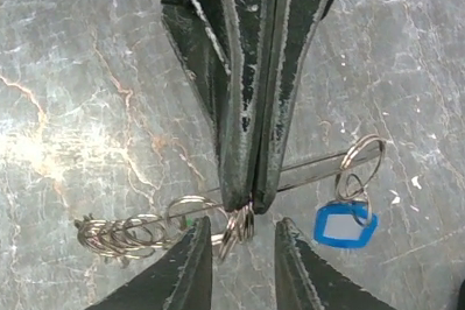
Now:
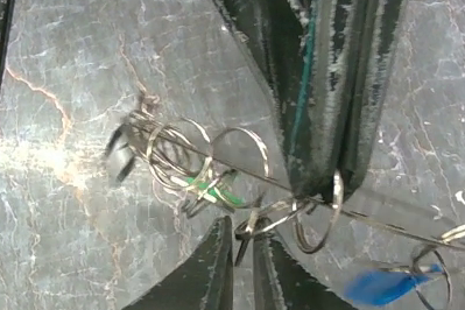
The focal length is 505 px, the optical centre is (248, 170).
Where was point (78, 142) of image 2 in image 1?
[55, 136]
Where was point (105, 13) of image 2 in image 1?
[77, 9]
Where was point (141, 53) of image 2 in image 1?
[114, 48]
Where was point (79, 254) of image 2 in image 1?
[59, 243]
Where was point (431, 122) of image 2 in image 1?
[389, 113]
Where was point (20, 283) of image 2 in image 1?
[2, 273]
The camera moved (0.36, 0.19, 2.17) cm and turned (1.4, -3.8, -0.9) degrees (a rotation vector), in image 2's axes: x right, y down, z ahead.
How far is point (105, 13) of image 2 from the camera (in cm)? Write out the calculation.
Same point in image 1: (77, 9)
Lens distortion: small
Without the rotation = (77, 9) rotated by (-1.4, 3.8, 0.9) degrees = (117, 23)
Disparity in x = 117 - 105 = 12 px
Pixels from centre = 117 - 248 = -131 px
Depth = (focal length * move right - pixels from centre * move ahead) / disparity = (505 * 0.36 - (-131) * 2.17) / 12 = (181.8 - (-284.27)) / 12 = 466.07 / 12 = 38.8 cm
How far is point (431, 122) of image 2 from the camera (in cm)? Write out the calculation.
Same point in image 1: (389, 113)
Lens distortion: small
Without the rotation = (389, 113) rotated by (-1.4, 3.8, 0.9) degrees = (426, 127)
Disparity in x = 426 - 431 = -5 px, too small to triangulate
Depth by eye: about 40.4 cm
